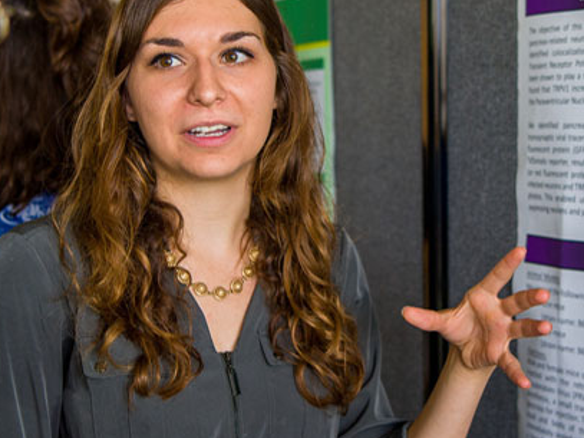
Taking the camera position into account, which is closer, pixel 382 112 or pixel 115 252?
pixel 115 252

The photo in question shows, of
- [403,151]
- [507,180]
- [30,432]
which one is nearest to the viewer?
[30,432]

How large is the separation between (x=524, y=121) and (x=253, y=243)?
1.25 ft

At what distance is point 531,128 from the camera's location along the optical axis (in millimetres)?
1259

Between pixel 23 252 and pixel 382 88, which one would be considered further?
pixel 382 88

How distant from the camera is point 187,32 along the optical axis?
1.23 metres

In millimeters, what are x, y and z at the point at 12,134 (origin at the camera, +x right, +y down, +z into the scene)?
(-454, -137, 1639)

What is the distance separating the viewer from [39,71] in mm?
1665

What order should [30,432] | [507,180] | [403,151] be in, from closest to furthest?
[30,432] → [507,180] → [403,151]

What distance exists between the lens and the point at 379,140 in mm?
1650

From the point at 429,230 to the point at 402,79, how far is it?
0.82ft

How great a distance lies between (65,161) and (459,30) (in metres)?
0.60

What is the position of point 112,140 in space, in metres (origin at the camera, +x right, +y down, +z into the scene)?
(-0.23, -0.10, 1.27)

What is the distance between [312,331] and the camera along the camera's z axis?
1.25m

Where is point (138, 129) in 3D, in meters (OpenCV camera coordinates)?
(-0.20, -0.12, 1.32)

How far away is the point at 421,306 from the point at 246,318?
403 millimetres

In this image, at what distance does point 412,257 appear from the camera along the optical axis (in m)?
1.56

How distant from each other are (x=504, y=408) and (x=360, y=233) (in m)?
0.45

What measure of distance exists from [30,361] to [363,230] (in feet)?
2.37

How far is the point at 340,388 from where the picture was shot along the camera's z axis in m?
1.24

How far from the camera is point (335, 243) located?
137 centimetres

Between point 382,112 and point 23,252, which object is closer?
point 23,252

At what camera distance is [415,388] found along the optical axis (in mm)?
1598
